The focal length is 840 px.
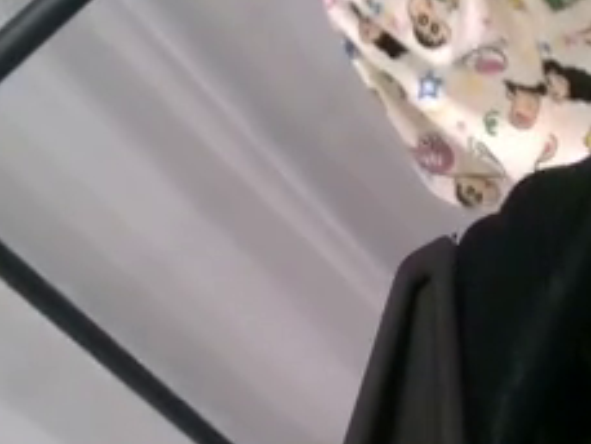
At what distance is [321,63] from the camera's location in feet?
4.694

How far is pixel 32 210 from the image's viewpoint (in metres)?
1.351

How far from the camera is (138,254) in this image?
4.661 ft

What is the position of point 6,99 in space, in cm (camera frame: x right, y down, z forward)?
(-41.7, -17.5, 129.8)

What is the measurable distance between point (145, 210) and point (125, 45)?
26.2cm

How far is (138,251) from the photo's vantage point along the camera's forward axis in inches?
55.89

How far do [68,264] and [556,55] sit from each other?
2.993 feet

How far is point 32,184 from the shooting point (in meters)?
1.341

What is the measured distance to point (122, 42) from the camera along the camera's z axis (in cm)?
132.9

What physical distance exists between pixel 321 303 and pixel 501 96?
33.05 inches

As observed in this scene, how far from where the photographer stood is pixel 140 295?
1.439m

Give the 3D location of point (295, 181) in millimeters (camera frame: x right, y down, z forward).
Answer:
(6, -64, 1471)

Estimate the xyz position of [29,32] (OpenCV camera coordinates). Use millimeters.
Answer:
(-184, -132, 627)

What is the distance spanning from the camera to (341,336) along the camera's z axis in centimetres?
157.4

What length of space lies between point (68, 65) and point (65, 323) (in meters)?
0.746

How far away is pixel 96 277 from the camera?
4.620ft
